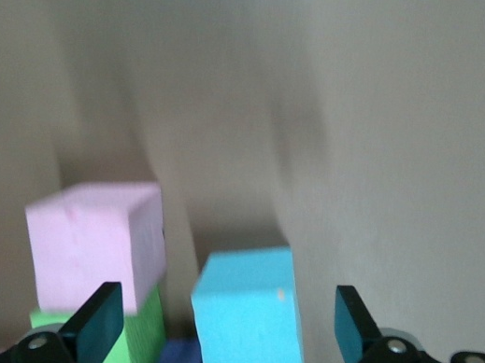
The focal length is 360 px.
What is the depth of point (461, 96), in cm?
22.7
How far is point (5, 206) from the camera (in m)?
0.266
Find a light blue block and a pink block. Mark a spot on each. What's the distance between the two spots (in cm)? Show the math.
Light blue block: pixel (244, 298), depth: about 19.7 cm
Pink block: pixel (94, 232), depth: about 19.7 cm
Offset across the image: about 8.9 cm
Depth offset = 19.7 - 19.7 = 0.0 cm
Total distance = sqrt(offset across the image^2 + depth offset^2) = sqrt(8.9^2 + 0.0^2) = 8.9 cm
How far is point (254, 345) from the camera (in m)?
0.201
